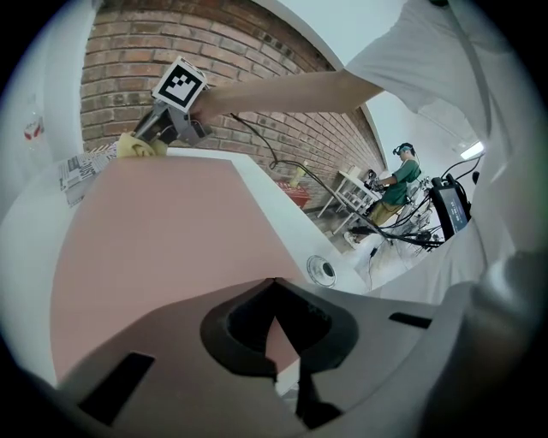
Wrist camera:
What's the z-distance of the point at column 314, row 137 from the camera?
Estimated at 0.899m.

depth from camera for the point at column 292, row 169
Approximately 1.040m.

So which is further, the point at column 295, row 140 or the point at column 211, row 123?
The point at column 295, row 140 is the farther one.

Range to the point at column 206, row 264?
I'd estimate 0.111m.

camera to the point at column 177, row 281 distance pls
Looks like 0.096m.

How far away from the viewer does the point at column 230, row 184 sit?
Looks like 0.195m.

